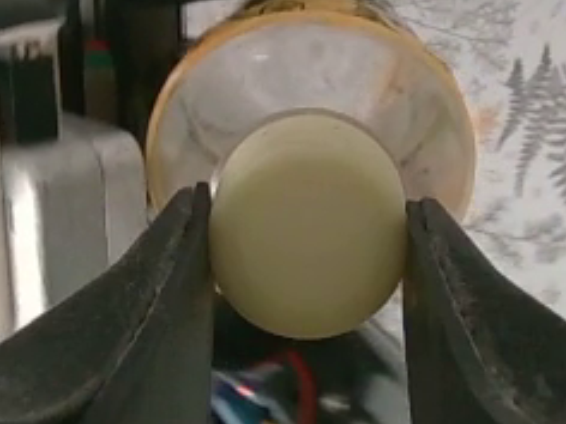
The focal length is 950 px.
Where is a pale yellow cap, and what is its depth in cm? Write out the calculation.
Position in the image: (308, 219)
Endpoints: (212, 226), (404, 226)
Apparent size = 404 - 212 = 192 px
True size ~ 2.7 cm
Distance = focal length * true size / apparent size = 950 * 2.7 / 192 = 13.4 cm
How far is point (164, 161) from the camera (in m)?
0.177
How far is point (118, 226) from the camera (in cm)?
17.3
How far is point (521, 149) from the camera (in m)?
0.472
